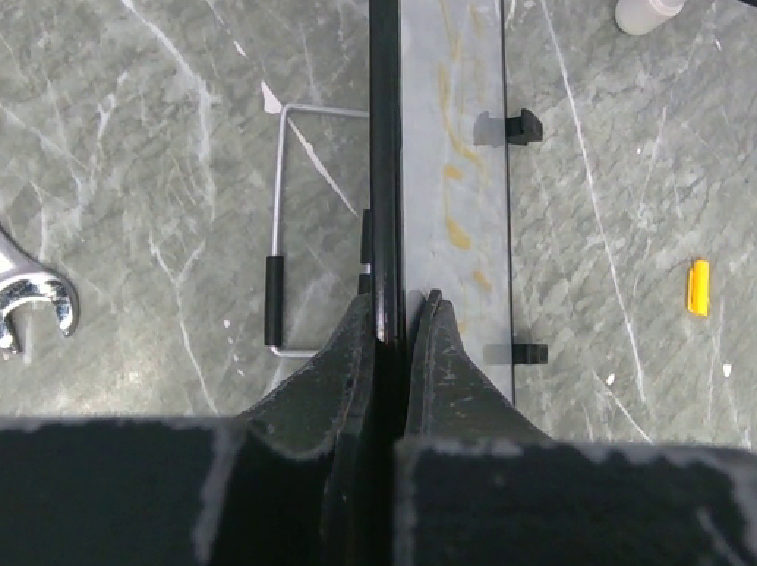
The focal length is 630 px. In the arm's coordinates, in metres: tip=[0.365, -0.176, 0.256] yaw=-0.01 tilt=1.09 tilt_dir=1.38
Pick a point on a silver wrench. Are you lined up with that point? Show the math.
Silver wrench: at (18, 284)
Spot straight below the gripper: (291, 331)
Gap right in the picture ≈ -0.143 m
Gap up in the picture ≈ 0.022 m
Picture right, in the arm's axes = (cos(yaw), sin(yaw)) = (cos(-0.01), sin(-0.01)) = (1.000, -0.010)
Picture up, in the arm's axes = (-sin(yaw), cos(yaw)) = (0.010, 1.000)
Move = gap right × picture right + gap up × picture up = -0.143 × (1.000, -0.010) + 0.022 × (0.010, 1.000) = (-0.143, 0.023) m
New position = tip + move = (0.365, -0.176) + (-0.143, 0.023) = (0.222, -0.153) m
Distance to move = √((-0.143)² + 0.023²) = 0.145 m
Lined up (within 0.02 m)? 0.145 ≥ 0.02, so no
